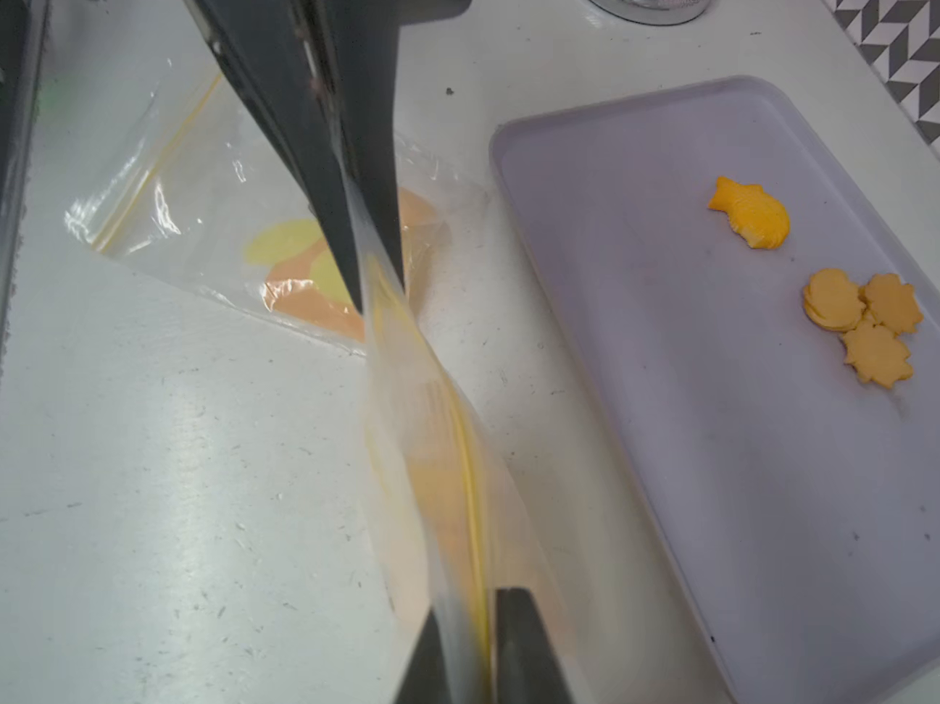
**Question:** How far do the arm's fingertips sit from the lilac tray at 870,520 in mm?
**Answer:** 317 mm away.

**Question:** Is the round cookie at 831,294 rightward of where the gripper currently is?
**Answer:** Yes.

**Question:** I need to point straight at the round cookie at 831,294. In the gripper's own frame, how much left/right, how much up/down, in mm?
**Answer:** You'd move 265 mm right and 36 mm down.

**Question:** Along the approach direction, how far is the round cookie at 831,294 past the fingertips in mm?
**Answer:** Around 256 mm forward.

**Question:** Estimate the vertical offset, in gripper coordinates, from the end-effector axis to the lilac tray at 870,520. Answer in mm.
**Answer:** Move the gripper 128 mm down.

